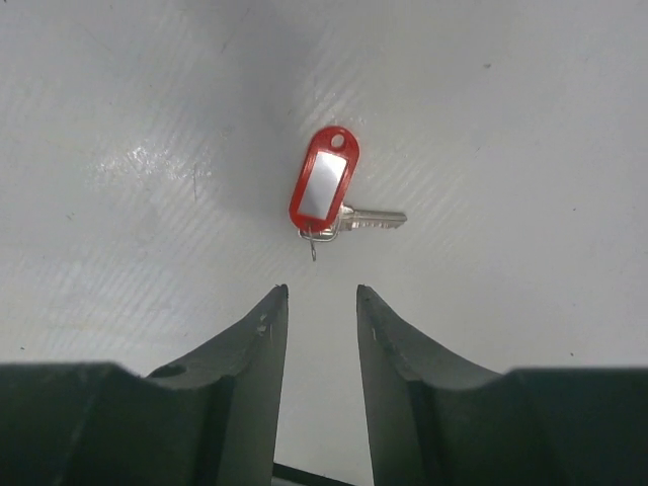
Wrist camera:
If the robot moves its gripper to the left, does the gripper head away from the key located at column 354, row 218? (Y/N)
Answer:
Y
Determine whether a 11 cm forward translation of the gripper moves the fingertips beyond the point level with the key. (Y/N)
Answer:
Y
Given a maximum fingertip travel of 12 cm, is the red clip within reach of the gripper? (Y/N)
Answer:
Y
